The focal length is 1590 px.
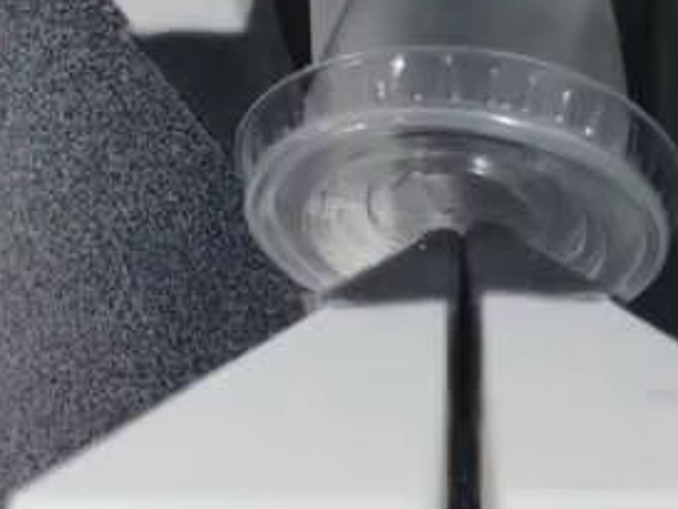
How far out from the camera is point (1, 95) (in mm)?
191

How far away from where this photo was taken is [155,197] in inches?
7.36

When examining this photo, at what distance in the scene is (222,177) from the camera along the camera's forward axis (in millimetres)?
186

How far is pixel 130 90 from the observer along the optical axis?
0.19 m

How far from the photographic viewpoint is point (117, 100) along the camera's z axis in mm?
189

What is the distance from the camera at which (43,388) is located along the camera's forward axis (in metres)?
0.19

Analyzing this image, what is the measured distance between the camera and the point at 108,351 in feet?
0.61
